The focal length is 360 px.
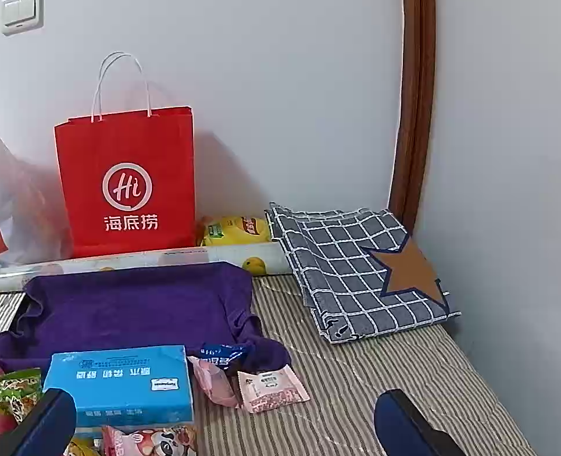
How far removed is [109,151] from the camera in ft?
1.706

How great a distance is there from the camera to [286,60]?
0.662 m

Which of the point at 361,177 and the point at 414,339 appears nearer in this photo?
the point at 414,339

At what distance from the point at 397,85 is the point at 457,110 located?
0.526ft

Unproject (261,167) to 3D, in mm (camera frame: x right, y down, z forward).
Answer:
(-36, -126, 734)

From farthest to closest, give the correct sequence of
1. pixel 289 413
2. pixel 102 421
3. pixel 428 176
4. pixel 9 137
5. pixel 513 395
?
pixel 428 176
pixel 9 137
pixel 513 395
pixel 289 413
pixel 102 421

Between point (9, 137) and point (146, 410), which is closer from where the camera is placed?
point (146, 410)

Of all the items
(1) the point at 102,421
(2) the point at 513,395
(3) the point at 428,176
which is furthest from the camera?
(3) the point at 428,176

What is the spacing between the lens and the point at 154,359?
33.5 centimetres

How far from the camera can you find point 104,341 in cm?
41.9

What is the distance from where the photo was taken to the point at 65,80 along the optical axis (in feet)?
1.822

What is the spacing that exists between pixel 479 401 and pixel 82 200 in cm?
68.5

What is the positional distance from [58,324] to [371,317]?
0.463 meters

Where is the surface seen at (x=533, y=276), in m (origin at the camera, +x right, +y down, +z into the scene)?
(0.411, 0.055, 0.468)

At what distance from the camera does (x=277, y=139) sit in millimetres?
719

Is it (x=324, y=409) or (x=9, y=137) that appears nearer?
(x=324, y=409)

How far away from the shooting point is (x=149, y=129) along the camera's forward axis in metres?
0.522

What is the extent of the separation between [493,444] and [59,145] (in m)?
0.754

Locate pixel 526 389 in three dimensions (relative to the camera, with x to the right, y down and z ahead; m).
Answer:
(0.424, 0.236, 0.446)

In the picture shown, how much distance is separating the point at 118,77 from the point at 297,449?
0.665m

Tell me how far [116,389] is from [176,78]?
1.819ft

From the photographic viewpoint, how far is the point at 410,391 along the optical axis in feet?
1.326

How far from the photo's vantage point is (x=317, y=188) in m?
0.785
